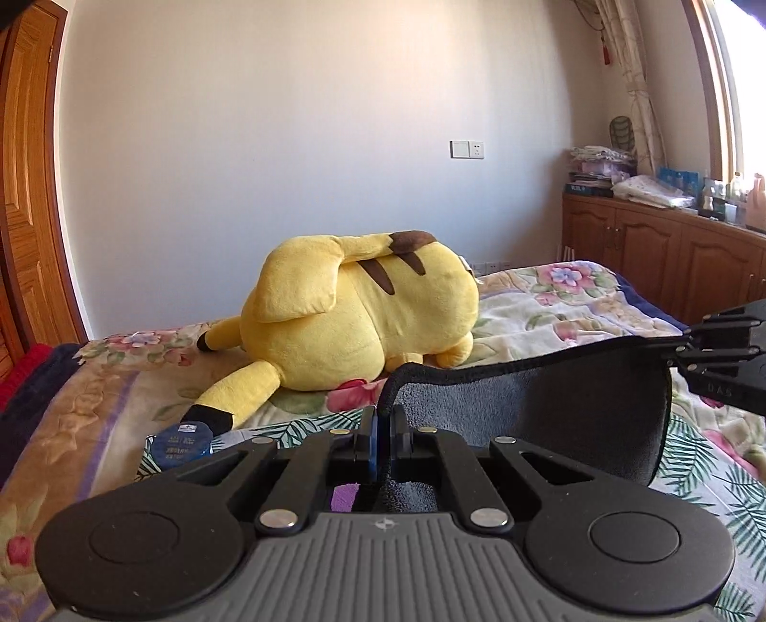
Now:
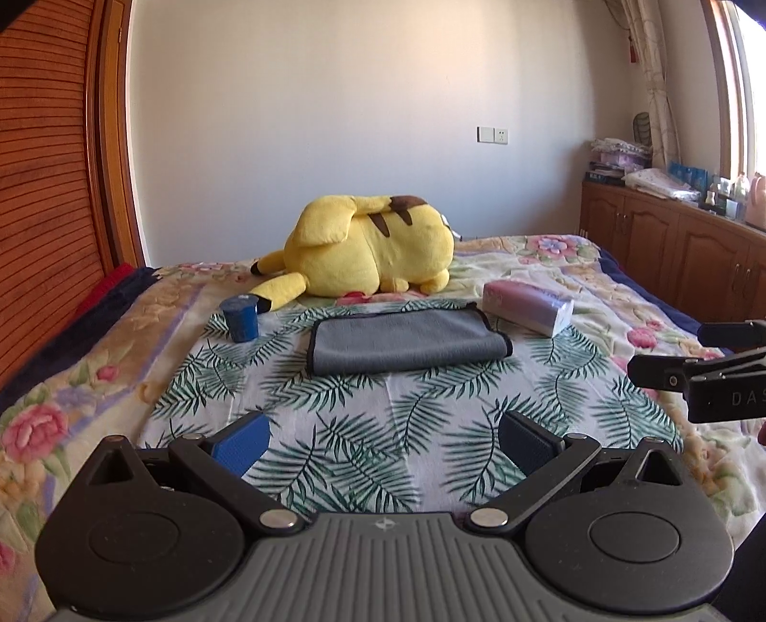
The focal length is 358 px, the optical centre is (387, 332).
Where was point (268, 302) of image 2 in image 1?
[228, 416]
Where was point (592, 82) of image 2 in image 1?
[567, 87]
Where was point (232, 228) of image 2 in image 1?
[175, 276]
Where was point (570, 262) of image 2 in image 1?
[594, 297]
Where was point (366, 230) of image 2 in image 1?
[361, 287]
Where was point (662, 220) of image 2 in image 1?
[661, 232]
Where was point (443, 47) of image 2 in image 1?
[409, 52]
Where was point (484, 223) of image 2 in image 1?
[462, 250]
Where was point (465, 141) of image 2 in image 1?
[437, 158]
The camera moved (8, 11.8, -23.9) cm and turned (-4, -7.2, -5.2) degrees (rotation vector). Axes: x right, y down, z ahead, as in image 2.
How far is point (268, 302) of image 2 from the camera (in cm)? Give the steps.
Same point in image 1: (228, 416)
Lens distortion: too large to triangulate
Estimated depth ≈ 67.1 cm
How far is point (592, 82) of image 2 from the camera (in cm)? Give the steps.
Same point in image 1: (567, 87)
Lens distortion: too large to triangulate
Estimated depth ≈ 141.7 cm
